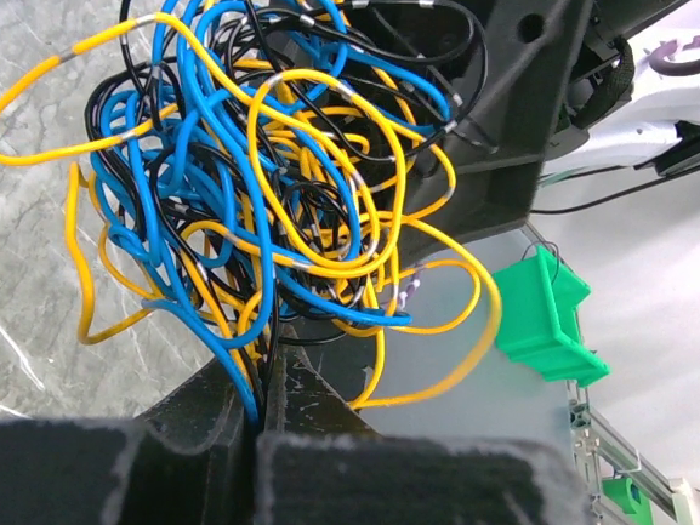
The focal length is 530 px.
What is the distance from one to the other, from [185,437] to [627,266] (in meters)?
1.227

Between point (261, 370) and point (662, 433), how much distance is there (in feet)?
5.656

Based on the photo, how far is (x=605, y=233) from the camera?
1.090 metres

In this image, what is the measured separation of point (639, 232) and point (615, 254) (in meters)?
0.066

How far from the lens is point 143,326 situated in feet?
1.039

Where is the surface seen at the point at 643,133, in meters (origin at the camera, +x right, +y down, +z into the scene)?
(0.230, -0.101, 0.441)

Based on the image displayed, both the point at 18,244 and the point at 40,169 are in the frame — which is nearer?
the point at 18,244

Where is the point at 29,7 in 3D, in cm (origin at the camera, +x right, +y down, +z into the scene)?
(-22.1, -17.6, 33.9)

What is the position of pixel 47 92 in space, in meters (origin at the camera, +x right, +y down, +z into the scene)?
(-0.199, -0.112, 0.325)

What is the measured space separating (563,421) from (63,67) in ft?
2.269

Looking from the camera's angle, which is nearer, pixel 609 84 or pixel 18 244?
pixel 18 244

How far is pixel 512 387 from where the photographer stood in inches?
25.21

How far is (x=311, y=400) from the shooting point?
0.088 metres

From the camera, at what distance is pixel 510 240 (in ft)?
2.666

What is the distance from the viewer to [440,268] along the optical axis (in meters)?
0.617

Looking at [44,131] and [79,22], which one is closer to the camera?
[44,131]

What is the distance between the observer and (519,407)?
63.6 cm

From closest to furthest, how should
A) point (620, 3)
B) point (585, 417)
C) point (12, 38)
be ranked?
point (620, 3) < point (12, 38) < point (585, 417)

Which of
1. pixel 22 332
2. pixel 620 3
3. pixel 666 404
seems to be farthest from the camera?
pixel 666 404

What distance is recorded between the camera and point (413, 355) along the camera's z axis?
0.513 metres

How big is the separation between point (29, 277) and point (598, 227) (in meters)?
1.047

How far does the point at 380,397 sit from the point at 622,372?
1168 millimetres

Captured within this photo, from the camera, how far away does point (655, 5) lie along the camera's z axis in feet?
0.762
